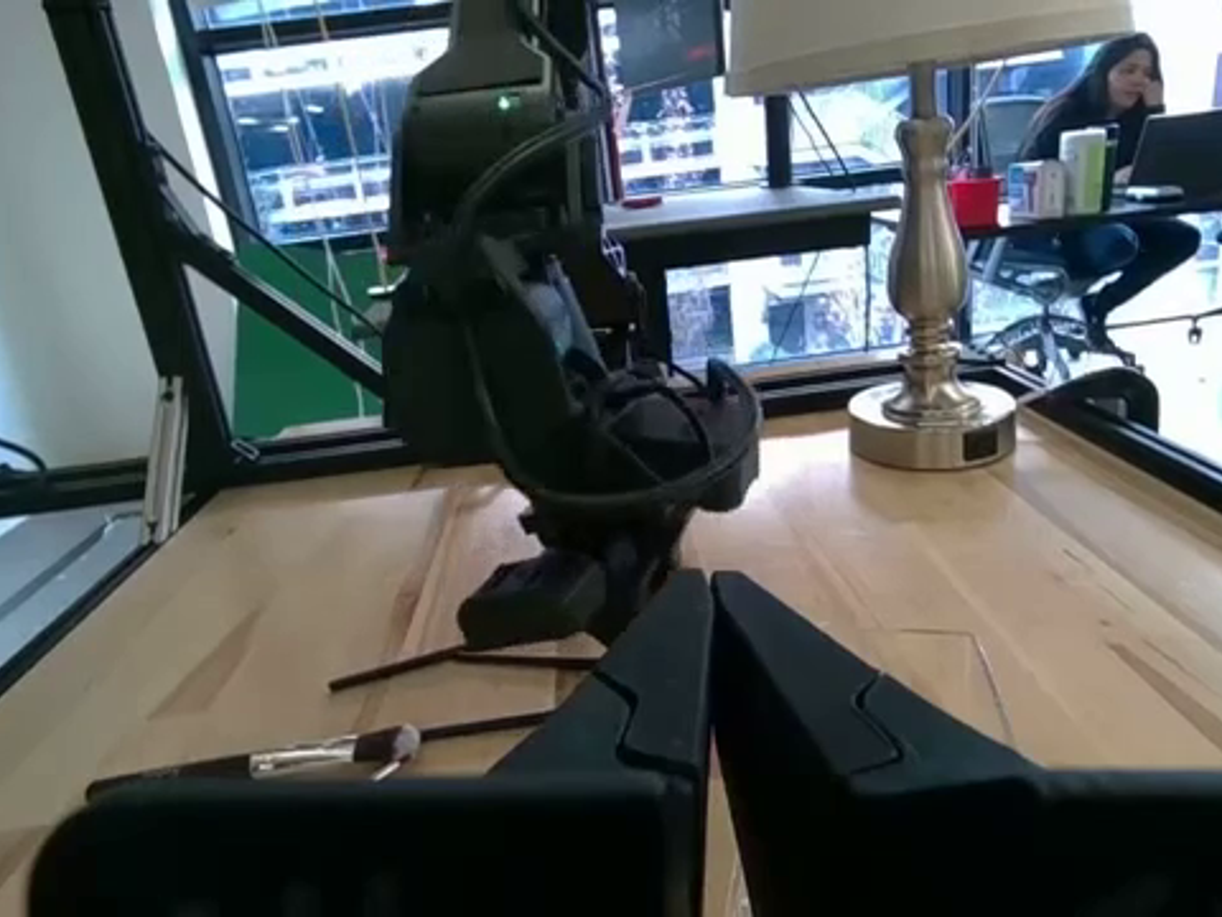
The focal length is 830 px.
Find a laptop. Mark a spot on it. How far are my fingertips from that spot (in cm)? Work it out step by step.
Where the fingertips would meet: pixel (722, 602), depth ≈ 10.9 cm
Laptop: pixel (1195, 143), depth ≈ 256.7 cm
Ahead = object depth - fingertip depth = 256.7 - 10.9 = 245.8 cm
Right of the fingertips ≈ 172.2 cm
Down from the fingertips ≈ -101.2 cm
Straight-line distance = √(ahead² + right² + down²) = √(245.8² + 172.2² + (-101.2)²) = 316.7 cm
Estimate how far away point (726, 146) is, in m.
3.085
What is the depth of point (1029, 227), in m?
2.472
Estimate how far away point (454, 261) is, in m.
0.268
